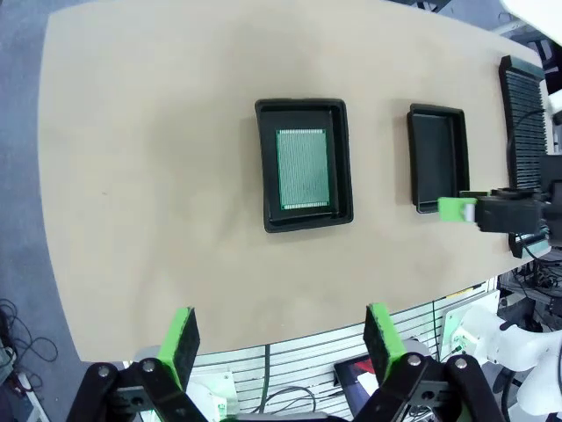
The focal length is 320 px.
Camera distance of point column 362, row 51? Give it in centimetres. Answer: Roughly 48.0 cm.
Find the depth of point column 176, row 174. Give it in centimetres. Answer: Roughly 43.5 cm.
camera to point column 118, row 308 distance pls
Give it in centimetres. Answer: Roughly 43.4 cm.
Depth-wise, how much farther is point column 19, row 129 than point column 142, row 220? Give it in centimetres. Answer: Roughly 61.8 cm.
Camera-wise, point column 345, row 183 or point column 31, row 367, which is closer? Answer: Point column 345, row 183.
